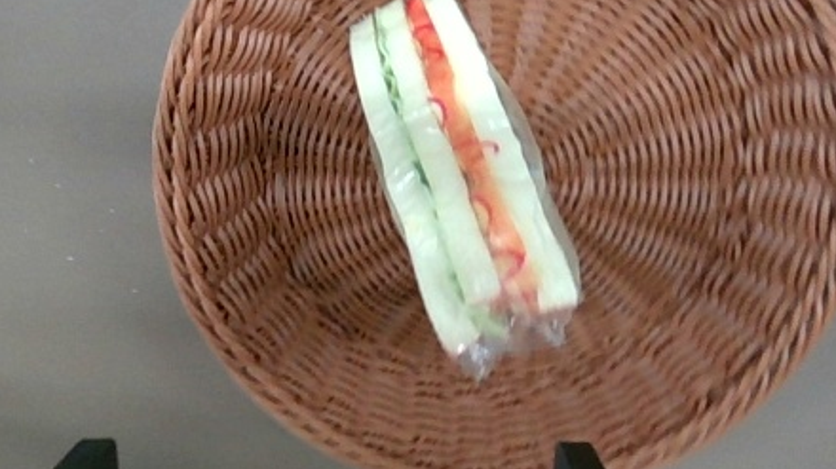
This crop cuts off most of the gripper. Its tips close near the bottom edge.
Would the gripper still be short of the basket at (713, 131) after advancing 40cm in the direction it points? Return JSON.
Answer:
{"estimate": false}
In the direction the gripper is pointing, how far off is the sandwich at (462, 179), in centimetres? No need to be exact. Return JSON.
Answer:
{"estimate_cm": 10}
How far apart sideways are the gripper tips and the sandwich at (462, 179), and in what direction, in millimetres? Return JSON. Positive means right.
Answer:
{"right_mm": 35}
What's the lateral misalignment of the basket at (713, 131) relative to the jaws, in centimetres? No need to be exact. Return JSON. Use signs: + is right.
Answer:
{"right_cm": 15}
